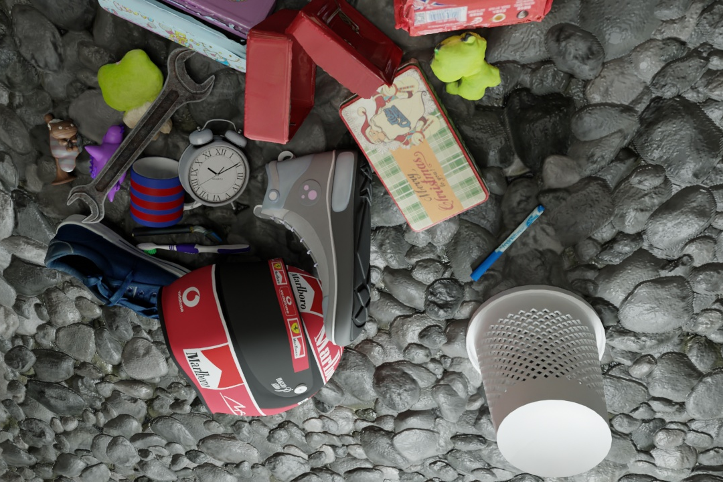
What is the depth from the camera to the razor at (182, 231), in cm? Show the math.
Edges: (132, 230), (219, 236)
True size across the view ≈ 13.3 cm
Size in pixels = √((219 − 132)² + (236 − 230)²) = 87 px
Focal length ≈ 610 px
Depth = focal length × true size / size in pixels = 610 × 13.3 / 87 = 93.3 cm
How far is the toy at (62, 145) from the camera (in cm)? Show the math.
Edges: (51, 114), (59, 184)
True size across the view ≈ 10.3 cm
Size in pixels = √((59 − 51)² + (184 − 114)²) = 70 px
Depth = focal length × true size / size in pixels = 610 × 10.3 / 70 = 89.8 cm
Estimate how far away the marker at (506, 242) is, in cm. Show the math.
Edges: (543, 206), (471, 279)
True size across the view ≈ 14.1 cm
Size in pixels = √((543 − 471)² + (279 − 206)²) = 103 px
Depth = focal length × true size / size in pixels = 610 × 14.1 / 103 = 83.5 cm
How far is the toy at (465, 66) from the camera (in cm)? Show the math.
Edges: (451, 36), (478, 99)
True size across the view ≈ 8.1 cm
Size in pixels = √((478 − 451)² + (99 − 36)²) = 69 px
Depth = focal length × true size / size in pixels = 610 × 8.1 / 69 = 71.6 cm
